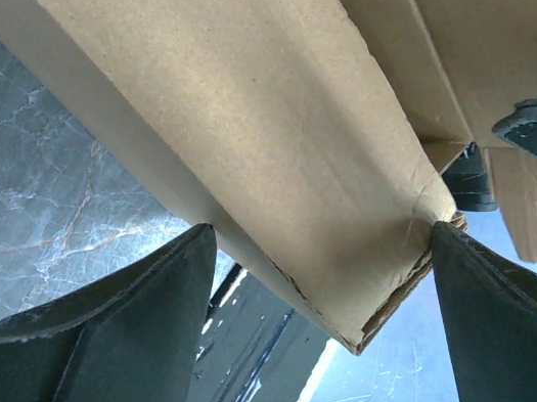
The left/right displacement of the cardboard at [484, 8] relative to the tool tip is 44 millimeters to the right.
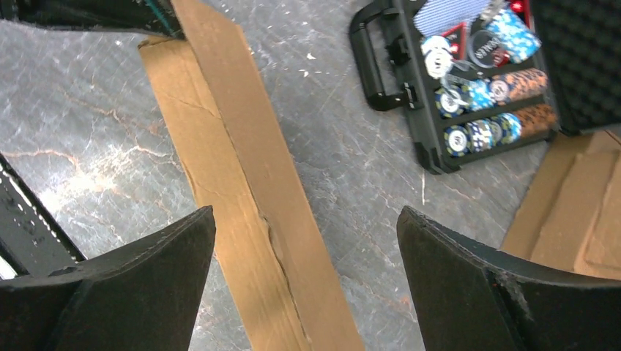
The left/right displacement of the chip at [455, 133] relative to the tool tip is 190 millimeters to the right.
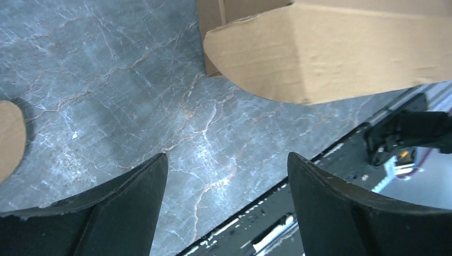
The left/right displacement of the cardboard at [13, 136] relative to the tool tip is 164 millimeters to the left.
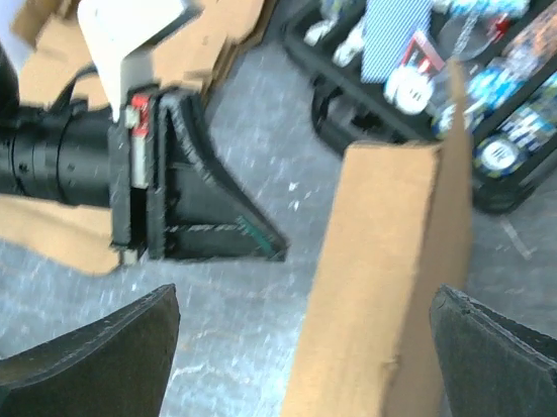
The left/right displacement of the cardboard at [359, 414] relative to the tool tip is 28 millimeters to the right.
